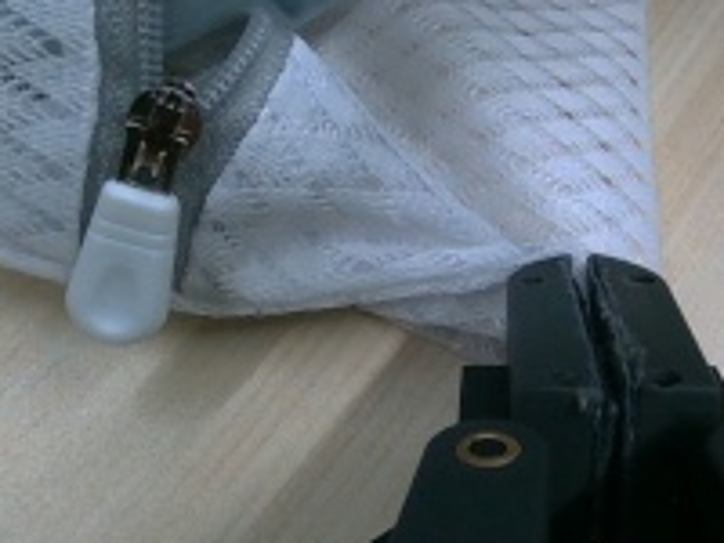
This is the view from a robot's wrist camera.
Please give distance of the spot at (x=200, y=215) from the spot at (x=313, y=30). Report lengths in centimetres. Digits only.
3.6
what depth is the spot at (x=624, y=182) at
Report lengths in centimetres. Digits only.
10.3
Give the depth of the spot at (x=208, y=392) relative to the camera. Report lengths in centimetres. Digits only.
10.9
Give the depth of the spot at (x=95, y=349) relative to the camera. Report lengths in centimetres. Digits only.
11.1
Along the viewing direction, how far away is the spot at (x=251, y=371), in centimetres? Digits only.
11.0
